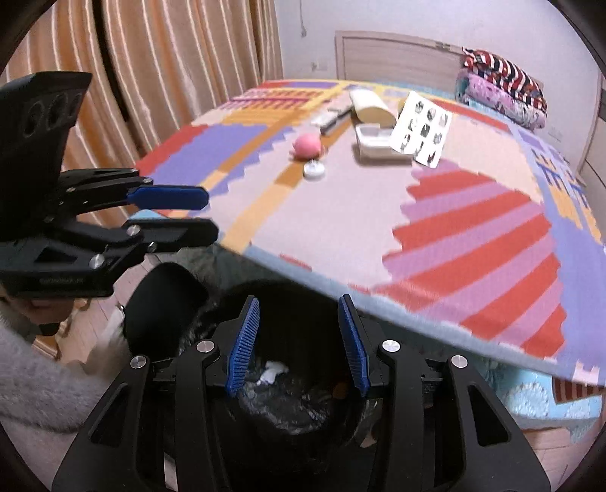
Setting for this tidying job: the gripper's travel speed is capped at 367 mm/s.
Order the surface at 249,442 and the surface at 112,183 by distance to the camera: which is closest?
surface at 112,183

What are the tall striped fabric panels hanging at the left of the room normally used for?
They are curtains, used to cover a window or opening for privacy and to block light.

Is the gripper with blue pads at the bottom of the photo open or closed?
Open

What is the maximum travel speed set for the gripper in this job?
The gripper's travel speed is capped at 367 mm/s.

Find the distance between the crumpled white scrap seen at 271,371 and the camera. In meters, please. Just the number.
0.355

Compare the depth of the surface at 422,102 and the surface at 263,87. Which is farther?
surface at 263,87

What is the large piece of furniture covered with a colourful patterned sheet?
A bed

